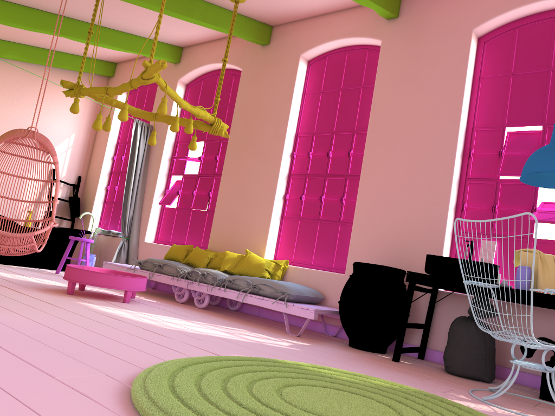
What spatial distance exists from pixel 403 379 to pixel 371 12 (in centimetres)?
454

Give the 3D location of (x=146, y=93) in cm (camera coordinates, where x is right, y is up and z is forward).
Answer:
(-251, 229, 917)

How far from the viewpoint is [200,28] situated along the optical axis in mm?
7217

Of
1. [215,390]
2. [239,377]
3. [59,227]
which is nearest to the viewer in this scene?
[215,390]

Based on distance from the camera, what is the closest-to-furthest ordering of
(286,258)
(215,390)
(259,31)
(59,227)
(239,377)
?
(215,390)
(239,377)
(286,258)
(259,31)
(59,227)

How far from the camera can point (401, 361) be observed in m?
4.41

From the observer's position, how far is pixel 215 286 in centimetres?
563

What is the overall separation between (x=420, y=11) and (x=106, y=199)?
6491mm

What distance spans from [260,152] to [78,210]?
14.1ft

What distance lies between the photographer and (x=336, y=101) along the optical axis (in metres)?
6.38

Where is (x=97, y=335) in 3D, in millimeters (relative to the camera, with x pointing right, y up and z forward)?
(-1177, -796, 3149)

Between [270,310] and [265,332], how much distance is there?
4.47ft

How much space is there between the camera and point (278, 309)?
197 inches

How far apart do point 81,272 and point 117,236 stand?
3.91 m

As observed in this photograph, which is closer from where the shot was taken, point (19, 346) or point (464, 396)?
point (19, 346)

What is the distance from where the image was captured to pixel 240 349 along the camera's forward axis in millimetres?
3556

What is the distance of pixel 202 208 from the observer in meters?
7.48

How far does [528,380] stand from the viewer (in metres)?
4.20

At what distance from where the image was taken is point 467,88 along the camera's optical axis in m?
5.16

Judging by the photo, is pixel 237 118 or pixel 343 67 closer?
pixel 343 67

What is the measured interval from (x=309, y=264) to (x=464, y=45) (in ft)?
10.2

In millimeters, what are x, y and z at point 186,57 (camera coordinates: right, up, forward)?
(-1555, 2681, 8233)

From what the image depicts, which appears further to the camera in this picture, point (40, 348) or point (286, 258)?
point (286, 258)
